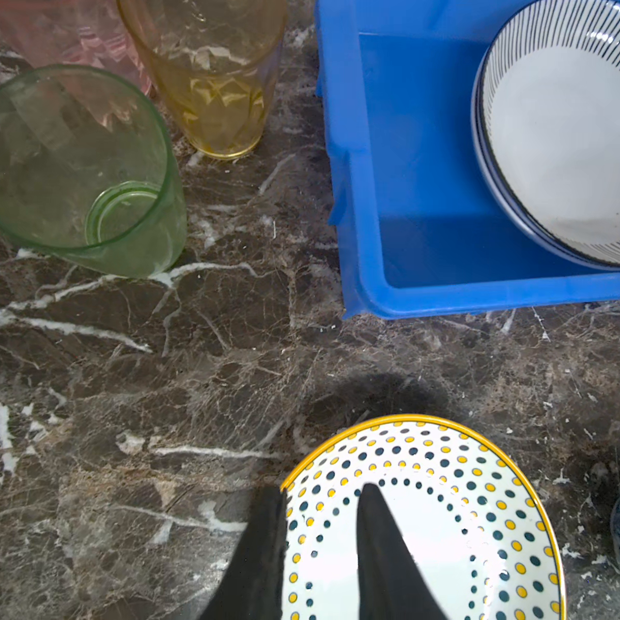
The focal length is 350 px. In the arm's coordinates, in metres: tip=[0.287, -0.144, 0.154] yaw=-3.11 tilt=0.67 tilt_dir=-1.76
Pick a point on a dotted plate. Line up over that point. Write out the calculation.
Dotted plate: pixel (459, 496)
Going straight down, the gripper lands at: (278, 433)
Offset right in the picture ≈ 0.126 m
Offset up in the picture ≈ -0.042 m
Picture right, in the arm's axes = (cos(yaw), sin(yaw)) = (cos(-3.11), sin(-3.11)) = (-1.000, -0.032)
Picture up, in the arm's axes = (-sin(yaw), cos(yaw)) = (0.032, -1.000)
Move = offset right × picture right + offset up × picture up = 0.126 × (-1.000, -0.032) + (-0.042) × (0.032, -1.000) = (-0.127, 0.038) m
Goal = tip + move = (0.287, -0.144) + (-0.127, 0.038) = (0.160, -0.106) m
Length of the move = √((-0.127)² + 0.038²) = 0.133 m
Lined up before the move (within 0.02 m)? 0.133 ≥ 0.02, so no
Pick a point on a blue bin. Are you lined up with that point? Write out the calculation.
Blue bin: pixel (435, 254)
Going straight down, the gripper lands at: (278, 433)
Offset right in the picture ≈ 0.118 m
Offset up in the picture ≈ 0.122 m
Picture right, in the arm's axes = (cos(yaw), sin(yaw)) = (cos(-3.11), sin(-3.11)) = (-1.000, -0.032)
Picture up, in the arm's axes = (-sin(yaw), cos(yaw)) = (0.032, -1.000)
Move = offset right × picture right + offset up × picture up = 0.118 × (-1.000, -0.032) + 0.122 × (0.032, -1.000) = (-0.114, -0.126) m
Goal = tip + move = (0.287, -0.144) + (-0.114, -0.126) = (0.173, -0.270) m
Length of the move = √((-0.114)² + (-0.126)²) = 0.170 m
Lined up (within 0.02 m)? 0.170 ≥ 0.02, so no
